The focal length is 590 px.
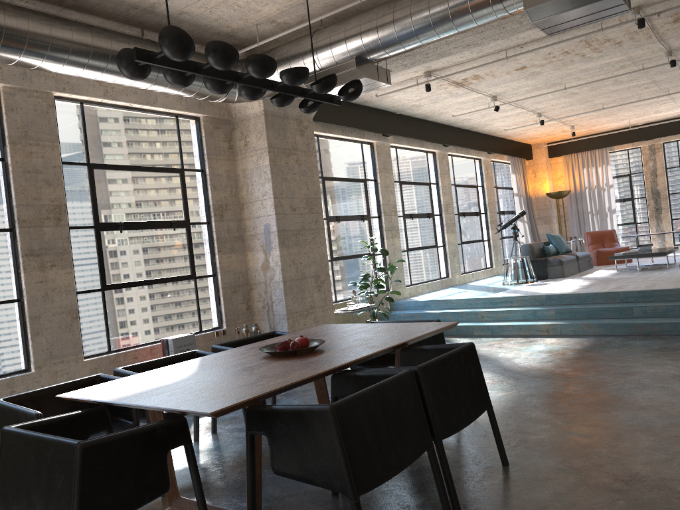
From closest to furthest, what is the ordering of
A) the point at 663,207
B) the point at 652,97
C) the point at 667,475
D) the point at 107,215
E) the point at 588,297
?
1. the point at 667,475
2. the point at 107,215
3. the point at 588,297
4. the point at 652,97
5. the point at 663,207

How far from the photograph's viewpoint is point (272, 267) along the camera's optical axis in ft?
23.2

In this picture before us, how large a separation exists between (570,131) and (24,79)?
40.7ft

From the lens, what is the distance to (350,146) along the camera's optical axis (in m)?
9.46

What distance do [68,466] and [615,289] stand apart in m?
7.44

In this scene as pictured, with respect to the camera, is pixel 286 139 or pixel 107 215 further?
pixel 286 139

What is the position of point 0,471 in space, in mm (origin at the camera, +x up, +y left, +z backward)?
(-986, 1541, -2677)

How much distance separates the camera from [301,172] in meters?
7.43

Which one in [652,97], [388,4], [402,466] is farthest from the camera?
[652,97]

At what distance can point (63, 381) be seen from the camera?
17.7ft

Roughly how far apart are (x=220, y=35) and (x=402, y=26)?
6.89ft

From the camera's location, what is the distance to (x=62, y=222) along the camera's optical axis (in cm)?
550

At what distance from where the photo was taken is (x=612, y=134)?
14736mm

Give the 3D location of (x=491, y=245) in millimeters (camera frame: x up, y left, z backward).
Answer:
(222, -3478, -13559)

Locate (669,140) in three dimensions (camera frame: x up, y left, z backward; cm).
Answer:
(275, -790, -1415)

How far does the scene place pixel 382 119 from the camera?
977 cm

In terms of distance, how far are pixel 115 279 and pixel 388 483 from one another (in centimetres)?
377

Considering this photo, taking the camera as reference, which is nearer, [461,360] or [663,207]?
[461,360]

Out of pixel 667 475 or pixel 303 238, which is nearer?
pixel 667 475

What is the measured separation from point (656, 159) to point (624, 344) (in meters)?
9.66

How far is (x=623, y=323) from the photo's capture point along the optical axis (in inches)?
277

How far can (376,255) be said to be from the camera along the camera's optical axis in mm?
9794

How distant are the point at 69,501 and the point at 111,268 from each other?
12.9 feet
